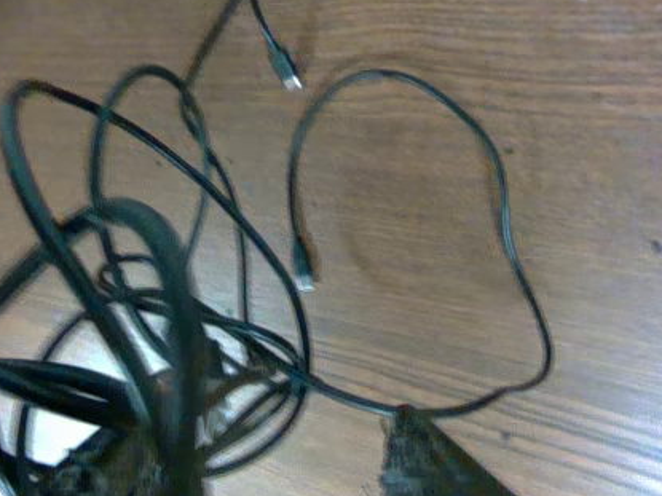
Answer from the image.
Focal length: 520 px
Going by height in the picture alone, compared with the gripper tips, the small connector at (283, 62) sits higher.
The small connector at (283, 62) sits 9 in from the gripper's fingertips.
